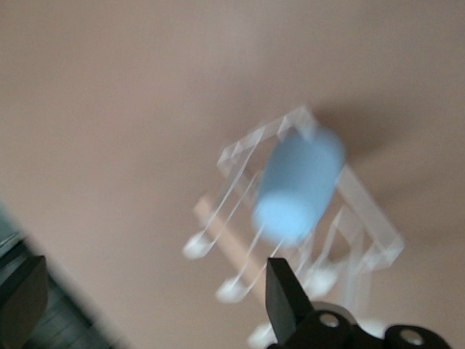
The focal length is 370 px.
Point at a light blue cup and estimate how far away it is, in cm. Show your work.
Location: (299, 183)
Edge pixels: (262, 172), (332, 197)
Span in the image = sqrt((332 - 262)^2 + (197 - 172)^2) = 74 px
Real span: about 6.9 cm
Distance = focal length * real span / span in the image = 370 * 6.9 / 74 = 34.5 cm
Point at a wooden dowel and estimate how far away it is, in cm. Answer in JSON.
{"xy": [227, 240], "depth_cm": 38.1}
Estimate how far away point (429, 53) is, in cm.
36.5
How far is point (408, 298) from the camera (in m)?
0.50
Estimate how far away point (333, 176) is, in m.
0.37
